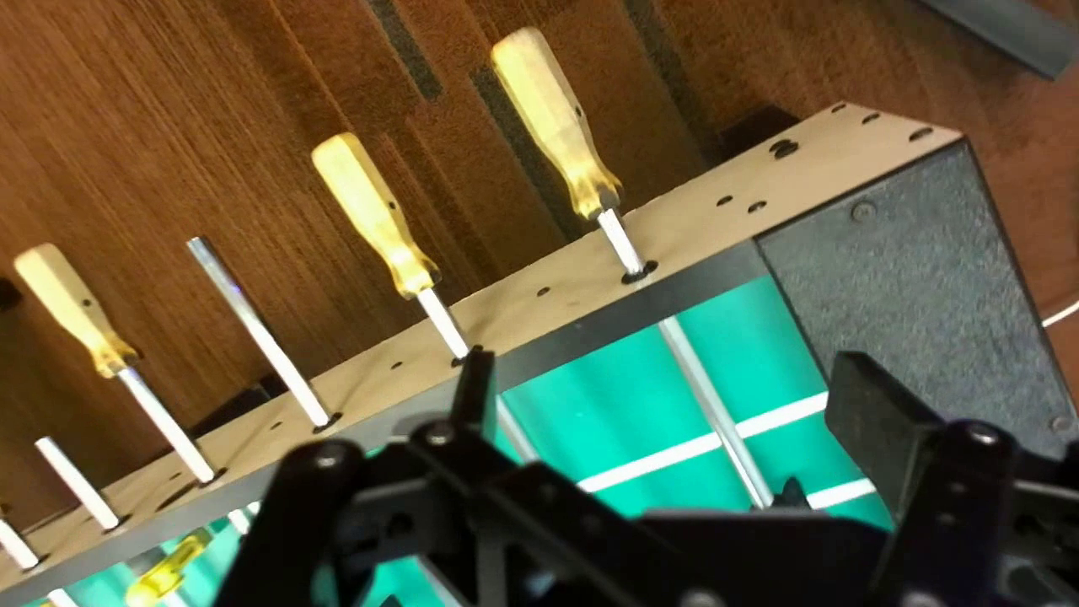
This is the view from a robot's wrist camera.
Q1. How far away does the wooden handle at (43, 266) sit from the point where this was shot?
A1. 20.8 in

